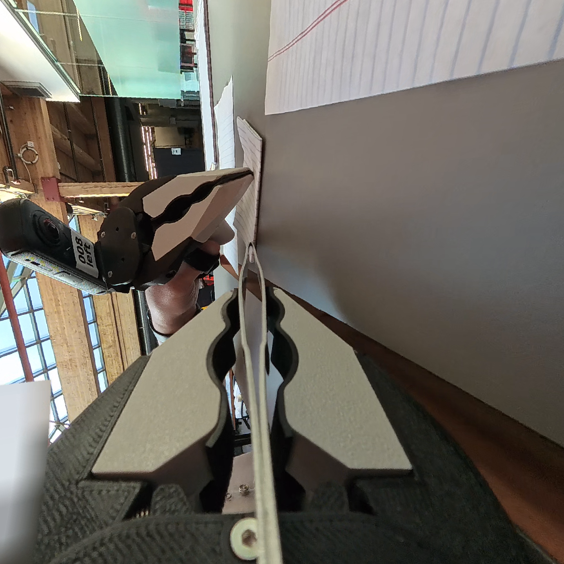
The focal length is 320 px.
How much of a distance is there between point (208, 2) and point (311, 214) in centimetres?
41.3

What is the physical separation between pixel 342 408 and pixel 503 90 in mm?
69

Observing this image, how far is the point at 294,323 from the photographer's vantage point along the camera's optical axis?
4.24 inches

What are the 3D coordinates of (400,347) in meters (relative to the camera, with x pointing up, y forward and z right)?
(-0.020, 0.090, 0.033)

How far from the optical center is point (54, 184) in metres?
4.69

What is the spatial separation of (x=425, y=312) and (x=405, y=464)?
36mm

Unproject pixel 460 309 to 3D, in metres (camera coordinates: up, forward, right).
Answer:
(-0.007, 0.072, 0.038)

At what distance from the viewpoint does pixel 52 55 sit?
377.5cm

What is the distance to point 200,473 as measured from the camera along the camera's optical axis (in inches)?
2.55

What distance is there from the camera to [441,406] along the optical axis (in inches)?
3.16

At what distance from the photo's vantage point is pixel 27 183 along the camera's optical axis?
4329 millimetres

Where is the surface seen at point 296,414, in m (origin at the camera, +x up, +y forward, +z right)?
(-0.032, 0.073, 0.003)

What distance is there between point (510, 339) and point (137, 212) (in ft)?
0.93

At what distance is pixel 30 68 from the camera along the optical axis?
3.87 metres

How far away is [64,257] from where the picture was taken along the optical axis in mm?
238

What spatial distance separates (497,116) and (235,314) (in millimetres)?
93

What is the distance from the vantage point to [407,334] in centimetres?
8.8

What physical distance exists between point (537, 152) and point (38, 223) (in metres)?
0.27
